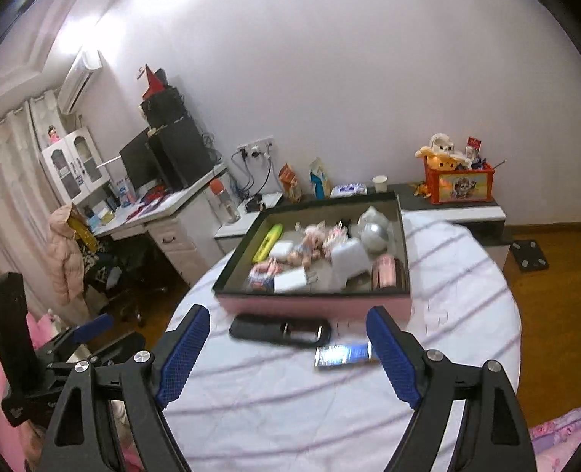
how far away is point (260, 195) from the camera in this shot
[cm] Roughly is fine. 143 centimetres.
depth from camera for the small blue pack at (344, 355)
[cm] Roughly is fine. 24 centimetres.
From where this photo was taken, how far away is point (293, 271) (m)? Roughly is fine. 0.36 metres.
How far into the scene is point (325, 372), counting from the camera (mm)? 238 millimetres.
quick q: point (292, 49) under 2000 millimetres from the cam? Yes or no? Yes.
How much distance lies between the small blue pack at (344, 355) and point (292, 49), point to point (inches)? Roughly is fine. 49 inches.
